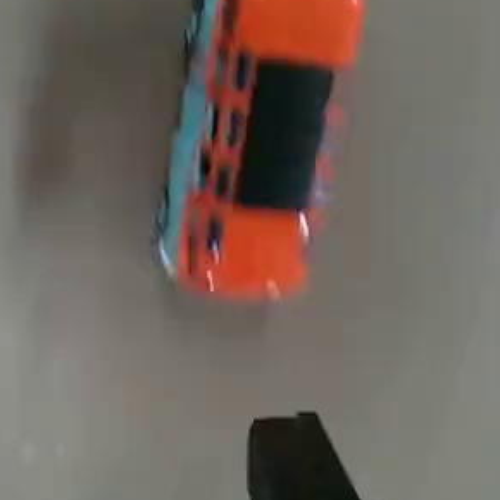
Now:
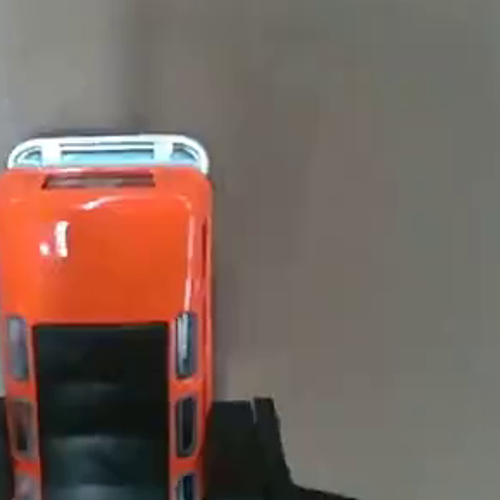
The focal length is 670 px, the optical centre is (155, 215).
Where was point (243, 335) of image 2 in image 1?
[335, 100]
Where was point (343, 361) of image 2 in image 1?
[397, 128]
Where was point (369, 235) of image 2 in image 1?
[426, 37]
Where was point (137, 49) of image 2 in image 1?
out of view
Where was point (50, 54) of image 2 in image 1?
out of view
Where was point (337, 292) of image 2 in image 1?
[399, 76]
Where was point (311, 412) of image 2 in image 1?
[370, 164]
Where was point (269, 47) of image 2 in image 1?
out of view
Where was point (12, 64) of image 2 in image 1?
out of view
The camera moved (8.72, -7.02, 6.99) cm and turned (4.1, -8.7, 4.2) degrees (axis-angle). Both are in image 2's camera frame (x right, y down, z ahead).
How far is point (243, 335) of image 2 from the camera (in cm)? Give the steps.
In image 1: (335, 100)
Lens distortion: small
With the camera's turn undone = (335, 100) rotated by (-4.1, 8.7, -4.2) degrees = (439, 127)
Disparity in y = 127 - 335 = -208 px
Pixels from centre = 127 - 215 = -88 px
Depth = (focal length * move down - pixels from centre * move ahead) / disparity = (670 * (-7.02) - (-88) * 6.99) / (-208) = (-4703.4 - (-615.12)) / (-208) = -4088.28 / (-208) = 19.7 cm
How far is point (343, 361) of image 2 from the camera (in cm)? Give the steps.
In image 1: (397, 128)
Lens distortion: small
With the camera's turn undone = (397, 128) rotated by (-4.1, 8.7, -4.2) degrees = (511, 150)
Disparity in y = 150 - 361 = -211 px
Pixels from centre = 150 - 215 = -65 px
Depth = (focal length * move down - pixels from centre * move ahead) / disparity = (670 * (-7.02) - (-65) * 6.99) / (-211) = (-4703.4 - (-454.35)) / (-211) = -4249.05 / (-211) = 20.1 cm
